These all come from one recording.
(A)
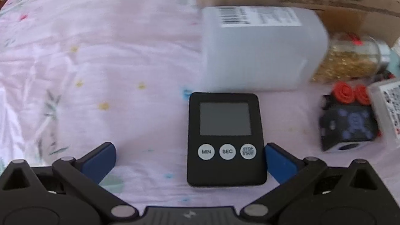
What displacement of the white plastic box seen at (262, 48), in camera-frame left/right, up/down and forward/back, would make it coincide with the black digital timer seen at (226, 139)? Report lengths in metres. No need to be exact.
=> left 0.02 m / down 0.06 m / forward 0.01 m
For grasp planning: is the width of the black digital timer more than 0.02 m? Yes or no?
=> yes
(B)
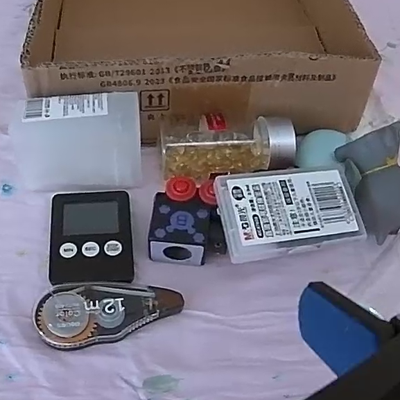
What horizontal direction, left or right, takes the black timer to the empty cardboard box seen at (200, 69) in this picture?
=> right
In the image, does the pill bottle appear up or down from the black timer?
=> up
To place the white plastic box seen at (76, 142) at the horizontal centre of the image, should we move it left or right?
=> right
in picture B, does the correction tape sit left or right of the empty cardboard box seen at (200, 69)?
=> left
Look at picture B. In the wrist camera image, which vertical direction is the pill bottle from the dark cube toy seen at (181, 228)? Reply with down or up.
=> up
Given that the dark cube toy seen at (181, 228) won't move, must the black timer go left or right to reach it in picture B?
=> right
